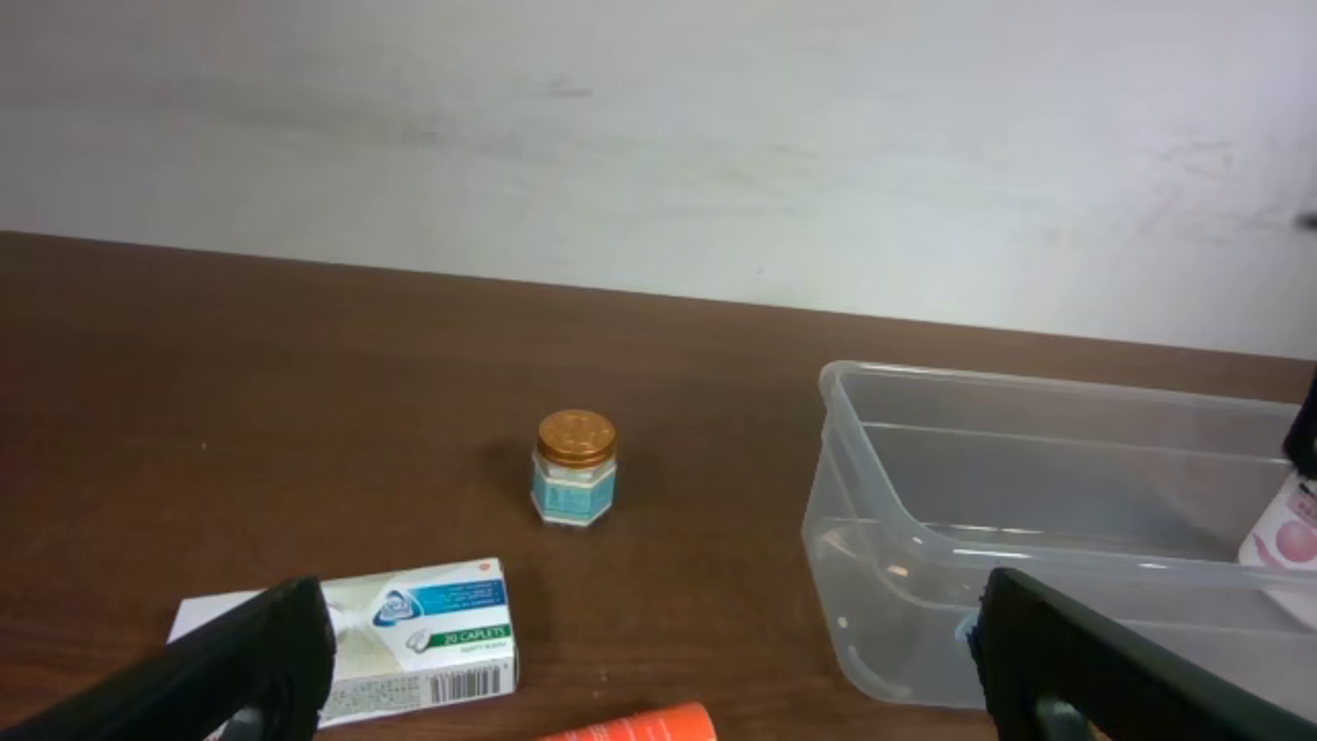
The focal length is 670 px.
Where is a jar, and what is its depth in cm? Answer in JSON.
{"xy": [579, 435], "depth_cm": 33.8}
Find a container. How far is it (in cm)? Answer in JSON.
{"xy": [1091, 484], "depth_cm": 36.9}
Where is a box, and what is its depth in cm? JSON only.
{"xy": [422, 618], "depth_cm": 26.1}
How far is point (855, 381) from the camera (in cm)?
32.9
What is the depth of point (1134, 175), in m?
0.604
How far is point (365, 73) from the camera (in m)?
0.535
